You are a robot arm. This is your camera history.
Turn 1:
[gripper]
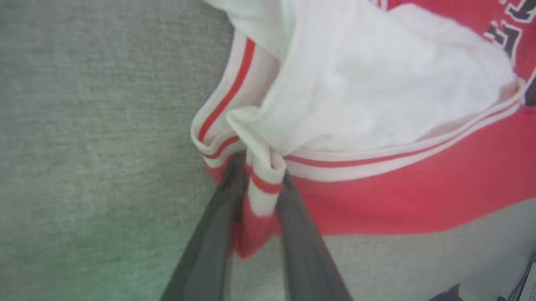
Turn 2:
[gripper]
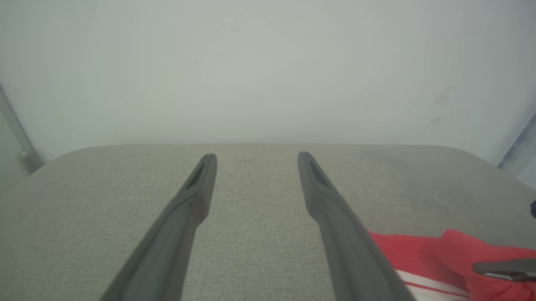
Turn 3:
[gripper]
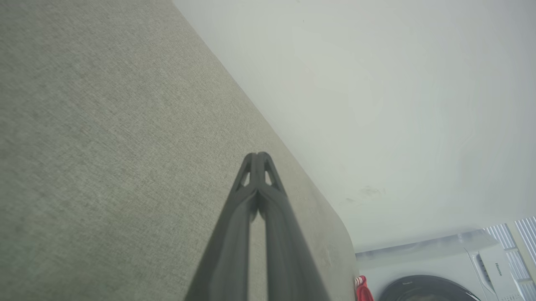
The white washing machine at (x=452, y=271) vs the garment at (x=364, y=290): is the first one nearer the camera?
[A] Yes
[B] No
[B]
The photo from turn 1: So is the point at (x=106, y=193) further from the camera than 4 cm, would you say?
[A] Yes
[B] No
[A]
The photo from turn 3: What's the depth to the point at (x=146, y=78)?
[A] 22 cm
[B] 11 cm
[A]
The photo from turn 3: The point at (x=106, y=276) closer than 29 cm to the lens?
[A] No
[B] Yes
[B]
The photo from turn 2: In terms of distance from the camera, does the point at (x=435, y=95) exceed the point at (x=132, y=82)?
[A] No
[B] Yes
[B]
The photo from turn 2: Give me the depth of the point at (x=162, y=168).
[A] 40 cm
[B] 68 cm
[A]
